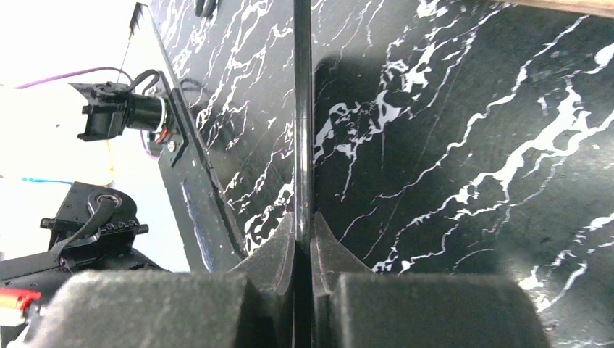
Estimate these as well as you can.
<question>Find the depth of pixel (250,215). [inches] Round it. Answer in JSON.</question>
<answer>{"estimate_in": 15}</answer>
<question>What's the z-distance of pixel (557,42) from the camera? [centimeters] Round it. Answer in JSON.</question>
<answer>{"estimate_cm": 18}</answer>
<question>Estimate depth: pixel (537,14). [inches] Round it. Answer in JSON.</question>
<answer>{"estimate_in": 7}</answer>
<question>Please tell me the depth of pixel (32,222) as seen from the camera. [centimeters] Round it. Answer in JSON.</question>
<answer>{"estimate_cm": 27}</answer>
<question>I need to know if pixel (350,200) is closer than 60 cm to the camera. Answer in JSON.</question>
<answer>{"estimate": true}</answer>
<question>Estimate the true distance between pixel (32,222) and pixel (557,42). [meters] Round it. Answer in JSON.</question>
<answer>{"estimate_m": 0.42}</answer>
